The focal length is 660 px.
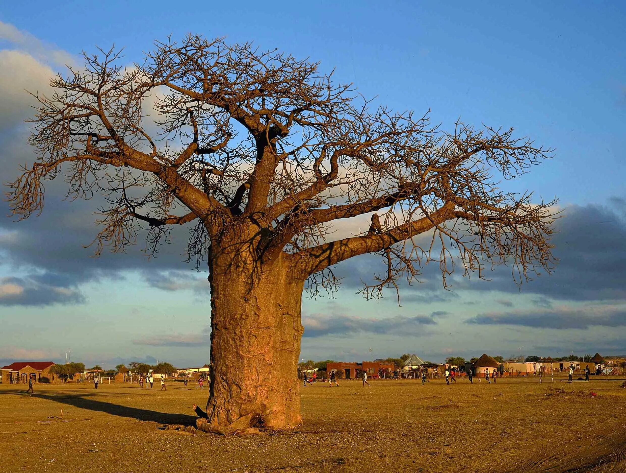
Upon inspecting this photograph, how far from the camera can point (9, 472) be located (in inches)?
327

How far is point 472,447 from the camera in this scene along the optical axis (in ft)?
31.2

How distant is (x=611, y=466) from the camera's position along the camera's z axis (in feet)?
26.4

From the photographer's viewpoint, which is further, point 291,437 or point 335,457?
point 291,437

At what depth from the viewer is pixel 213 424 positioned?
11.5 m

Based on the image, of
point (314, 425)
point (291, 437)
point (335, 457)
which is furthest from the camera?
point (314, 425)

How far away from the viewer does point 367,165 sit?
38.8ft

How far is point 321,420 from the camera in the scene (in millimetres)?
14242

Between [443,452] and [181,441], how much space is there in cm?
424

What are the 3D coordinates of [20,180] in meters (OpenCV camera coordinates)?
(-5.17, -0.99, 11.59)

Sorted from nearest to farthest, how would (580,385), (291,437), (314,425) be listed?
(291,437)
(314,425)
(580,385)

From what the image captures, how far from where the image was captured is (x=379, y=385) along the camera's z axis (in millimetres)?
50094

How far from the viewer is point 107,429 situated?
13.0 meters

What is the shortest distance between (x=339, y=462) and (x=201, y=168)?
6.57 meters

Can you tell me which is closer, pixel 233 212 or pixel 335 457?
pixel 335 457

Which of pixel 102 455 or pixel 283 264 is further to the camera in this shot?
pixel 283 264

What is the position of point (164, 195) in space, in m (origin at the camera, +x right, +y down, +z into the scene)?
(-2.68, -0.75, 11.90)

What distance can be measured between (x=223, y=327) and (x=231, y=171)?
2926 mm

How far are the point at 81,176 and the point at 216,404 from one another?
4836 mm

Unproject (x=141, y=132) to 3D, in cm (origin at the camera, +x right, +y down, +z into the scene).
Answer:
(-312, -189, 1197)

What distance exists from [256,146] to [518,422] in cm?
758

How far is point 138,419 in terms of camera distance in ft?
51.3

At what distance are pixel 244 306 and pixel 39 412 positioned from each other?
11989mm
